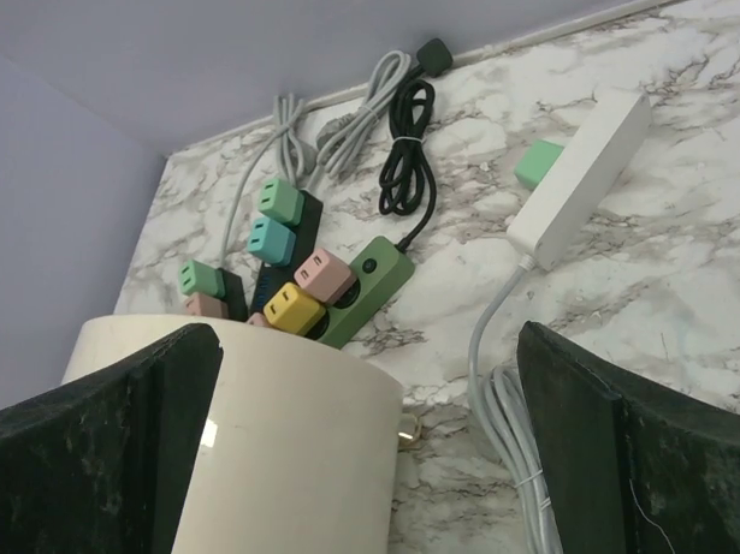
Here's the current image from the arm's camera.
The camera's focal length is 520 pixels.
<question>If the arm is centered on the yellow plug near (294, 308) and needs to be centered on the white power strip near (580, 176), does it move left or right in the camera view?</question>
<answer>Right.</answer>
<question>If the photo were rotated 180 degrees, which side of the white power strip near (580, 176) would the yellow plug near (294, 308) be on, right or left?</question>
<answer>Right.</answer>
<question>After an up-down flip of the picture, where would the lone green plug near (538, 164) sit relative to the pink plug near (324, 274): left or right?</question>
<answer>Right.</answer>
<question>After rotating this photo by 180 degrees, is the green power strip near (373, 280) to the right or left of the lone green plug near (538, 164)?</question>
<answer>Right.</answer>
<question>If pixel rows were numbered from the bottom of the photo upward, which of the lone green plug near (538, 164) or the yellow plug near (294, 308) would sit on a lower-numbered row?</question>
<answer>The yellow plug.</answer>
